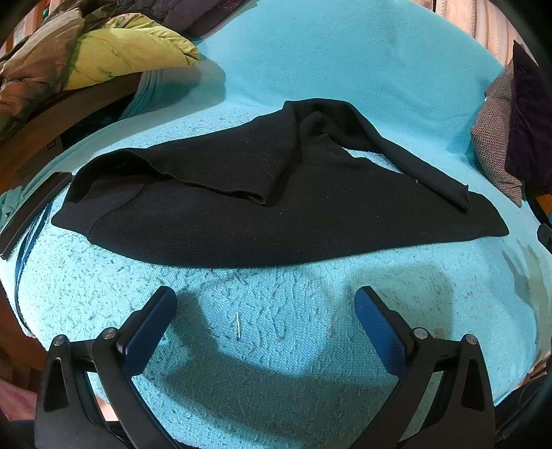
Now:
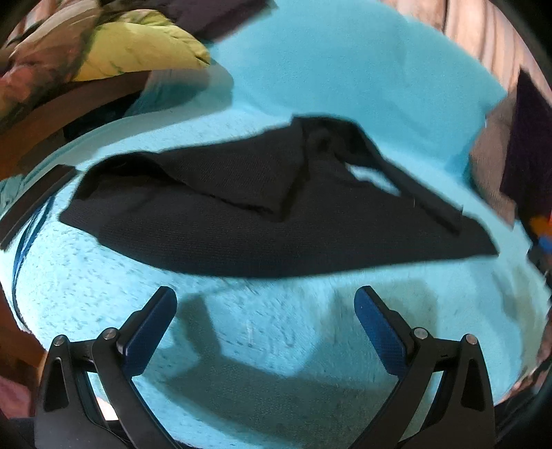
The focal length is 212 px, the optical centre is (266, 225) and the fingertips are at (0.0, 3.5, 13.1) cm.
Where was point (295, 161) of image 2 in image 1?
[287, 146]
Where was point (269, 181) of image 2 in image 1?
[260, 167]
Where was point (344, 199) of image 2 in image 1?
[340, 182]
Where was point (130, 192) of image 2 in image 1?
[125, 191]
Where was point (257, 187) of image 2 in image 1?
[246, 174]
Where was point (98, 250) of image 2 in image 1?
[91, 250]
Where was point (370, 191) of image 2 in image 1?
[369, 173]
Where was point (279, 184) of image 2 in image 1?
[269, 169]
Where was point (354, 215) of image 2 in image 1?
[352, 197]
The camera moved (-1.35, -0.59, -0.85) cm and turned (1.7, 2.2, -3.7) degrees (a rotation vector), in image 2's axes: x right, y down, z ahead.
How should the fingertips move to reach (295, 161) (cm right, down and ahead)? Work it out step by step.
Match in image 1: (287, 146)
Lens distortion: small
Without the rotation = (287, 146) rotated by (-1.7, -2.2, 3.7) degrees = (283, 155)
Parallax in x = 283 - 295 = -12 px
Pixels from centre = 283 - 266 = 17 px
Depth = (focal length × move right - pixels from centre × move ahead) / parallax = (212 × (-1.35) - 17 × (-0.85)) / (-12) = (-286.2 - (-14.45)) / (-12) = -271.75 / (-12) = 22.6 cm
Right of the camera ≈ 3.2 cm
Down from the camera ≈ -7.2 cm
From the fingertips = (right, down, depth) - fingertips = (3.2, -7.2, 22.6) - (0.0, 3.5, 13.1) = (3.2, -10.7, 9.5) cm
If I closed now, would that point be between the fingertips? no
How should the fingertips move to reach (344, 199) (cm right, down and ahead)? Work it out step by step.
Match in image 1: (340, 182)
Lens distortion: small
Without the rotation = (340, 182) rotated by (-1.7, -2.2, 3.7) degrees = (333, 194)
Parallax in x = 333 - 344 = -11 px
Pixels from centre = 333 - 266 = 67 px
Depth = (focal length × move right - pixels from centre × move ahead) / parallax = (212 × (-1.35) - 67 × (-0.85)) / (-11) = (-286.2 - (-56.95)) / (-11) = -229.25 / (-11) = 20.8 cm
Right of the camera ≈ 8.0 cm
Down from the camera ≈ -2.7 cm
From the fingertips = (right, down, depth) - fingertips = (8.0, -2.7, 20.8) - (0.0, 3.5, 13.1) = (8.0, -6.2, 7.7) cm
If I closed now, would that point be between the fingertips? no
